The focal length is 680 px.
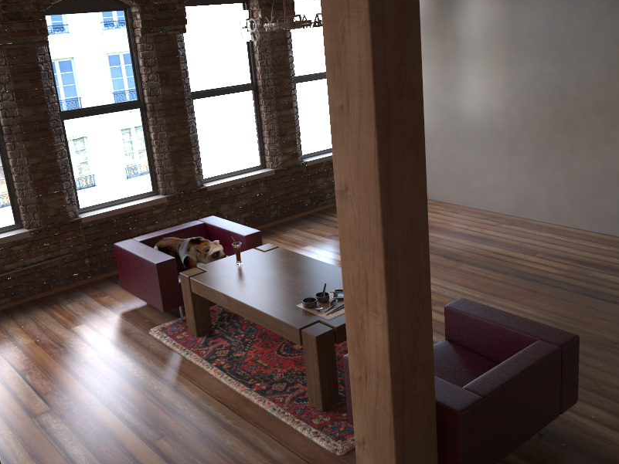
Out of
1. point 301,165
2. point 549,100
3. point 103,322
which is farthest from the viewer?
point 301,165

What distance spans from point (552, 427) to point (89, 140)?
17.1 feet

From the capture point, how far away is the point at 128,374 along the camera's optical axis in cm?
522

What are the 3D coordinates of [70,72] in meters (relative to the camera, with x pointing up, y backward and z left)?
(1.59, -6.85, 2.37)

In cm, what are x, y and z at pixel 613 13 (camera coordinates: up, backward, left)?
(212, -648, -295)

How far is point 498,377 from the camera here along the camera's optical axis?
356 cm

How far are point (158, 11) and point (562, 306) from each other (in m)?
4.85

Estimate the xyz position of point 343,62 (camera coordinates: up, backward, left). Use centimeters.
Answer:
(70, -279, -14)

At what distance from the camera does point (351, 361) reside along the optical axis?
3.29m

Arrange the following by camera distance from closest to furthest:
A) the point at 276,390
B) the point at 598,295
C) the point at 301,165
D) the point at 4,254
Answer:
the point at 276,390, the point at 598,295, the point at 4,254, the point at 301,165

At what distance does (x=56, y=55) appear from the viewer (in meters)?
6.73

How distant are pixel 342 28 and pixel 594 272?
14.6ft

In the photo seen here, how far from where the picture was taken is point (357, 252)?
3042 mm

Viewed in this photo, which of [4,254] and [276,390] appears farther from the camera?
[4,254]

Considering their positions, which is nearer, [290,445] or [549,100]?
[290,445]

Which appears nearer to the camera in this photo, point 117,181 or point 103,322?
point 103,322

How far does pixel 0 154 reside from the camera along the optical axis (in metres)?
6.57

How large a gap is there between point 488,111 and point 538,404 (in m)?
4.89

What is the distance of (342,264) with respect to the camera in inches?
124

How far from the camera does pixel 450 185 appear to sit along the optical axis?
28.5 ft

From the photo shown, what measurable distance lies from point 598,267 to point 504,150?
6.79 ft

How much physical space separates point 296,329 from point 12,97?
3.79m

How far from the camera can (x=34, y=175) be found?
6.63 meters
